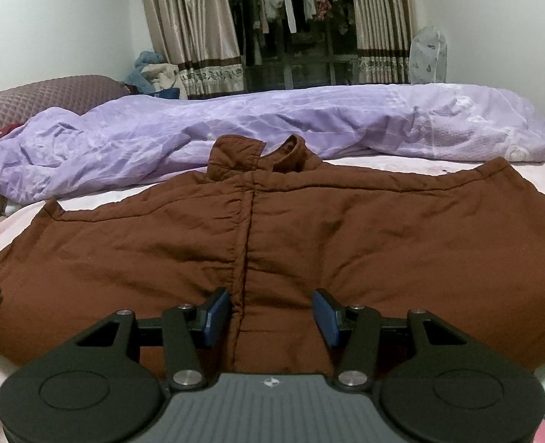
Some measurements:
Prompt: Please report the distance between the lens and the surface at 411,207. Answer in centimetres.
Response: 19.8 centimetres

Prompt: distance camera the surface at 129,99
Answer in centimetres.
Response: 140.7 centimetres

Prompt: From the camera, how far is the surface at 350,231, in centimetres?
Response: 17.1 centimetres

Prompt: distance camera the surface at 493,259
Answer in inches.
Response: 5.7 inches

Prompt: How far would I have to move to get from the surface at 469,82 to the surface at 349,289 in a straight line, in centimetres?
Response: 215.0 centimetres

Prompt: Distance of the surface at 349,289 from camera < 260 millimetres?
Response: Yes

